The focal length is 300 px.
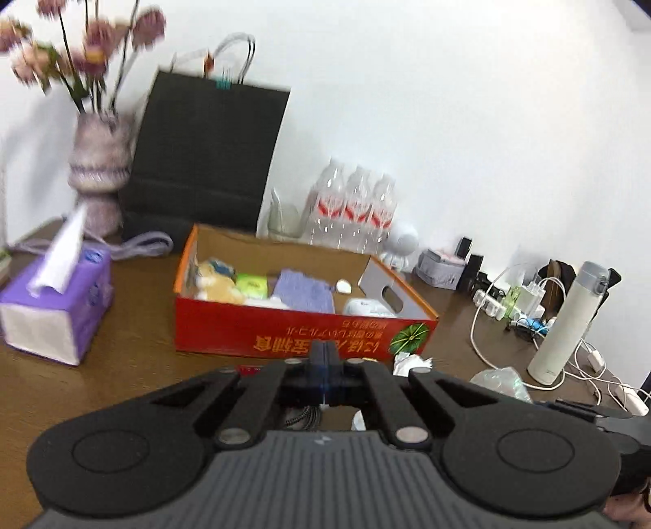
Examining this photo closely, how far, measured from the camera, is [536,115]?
678 mm

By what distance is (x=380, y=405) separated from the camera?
0.07m

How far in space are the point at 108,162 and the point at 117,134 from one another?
0.05 m

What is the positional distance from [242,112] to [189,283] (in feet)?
1.00

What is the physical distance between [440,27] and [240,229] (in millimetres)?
682

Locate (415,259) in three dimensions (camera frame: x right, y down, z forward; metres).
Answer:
(0.245, -0.033, 0.787)

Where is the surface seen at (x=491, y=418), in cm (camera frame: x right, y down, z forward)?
(4.1, 3.6, 5.9)

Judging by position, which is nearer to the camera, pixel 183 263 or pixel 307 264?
pixel 183 263

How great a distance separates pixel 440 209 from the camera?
73.7 cm

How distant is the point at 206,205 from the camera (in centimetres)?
49.2

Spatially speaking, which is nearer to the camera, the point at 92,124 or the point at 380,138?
the point at 92,124

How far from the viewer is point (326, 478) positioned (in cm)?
4.6

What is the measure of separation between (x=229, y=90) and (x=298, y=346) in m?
0.42

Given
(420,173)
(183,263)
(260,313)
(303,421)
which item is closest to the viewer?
(303,421)

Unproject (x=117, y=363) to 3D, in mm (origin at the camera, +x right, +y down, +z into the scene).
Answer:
(-204, 90, 241)

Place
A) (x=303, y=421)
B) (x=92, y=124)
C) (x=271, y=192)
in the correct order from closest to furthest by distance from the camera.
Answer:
(x=303, y=421) → (x=92, y=124) → (x=271, y=192)

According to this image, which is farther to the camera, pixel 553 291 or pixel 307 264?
pixel 553 291

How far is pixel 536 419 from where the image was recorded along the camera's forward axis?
5.5cm

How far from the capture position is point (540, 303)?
2.603 ft

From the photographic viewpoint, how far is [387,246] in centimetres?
69.3

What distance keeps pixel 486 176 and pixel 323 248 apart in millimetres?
538

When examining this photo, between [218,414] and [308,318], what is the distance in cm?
24.4

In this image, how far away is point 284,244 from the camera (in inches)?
20.11
